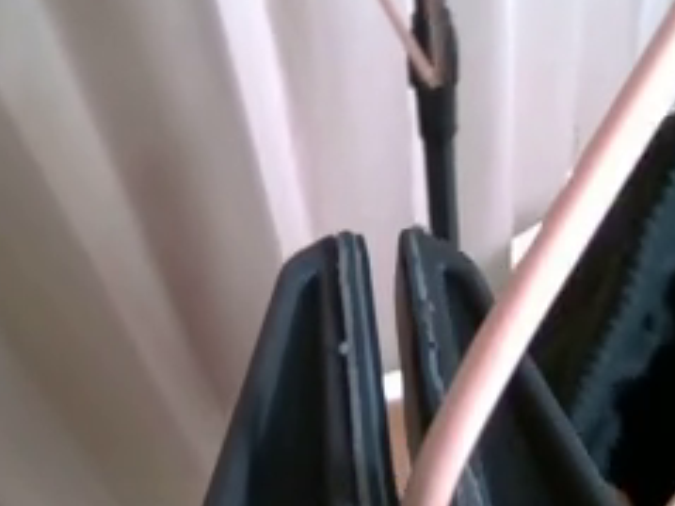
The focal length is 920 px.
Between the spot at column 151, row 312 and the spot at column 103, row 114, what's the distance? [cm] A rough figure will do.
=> 21 cm
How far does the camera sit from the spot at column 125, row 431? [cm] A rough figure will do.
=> 91 cm
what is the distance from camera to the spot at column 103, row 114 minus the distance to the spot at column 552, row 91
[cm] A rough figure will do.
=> -33 cm
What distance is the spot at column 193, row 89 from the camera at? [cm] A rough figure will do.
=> 76 cm
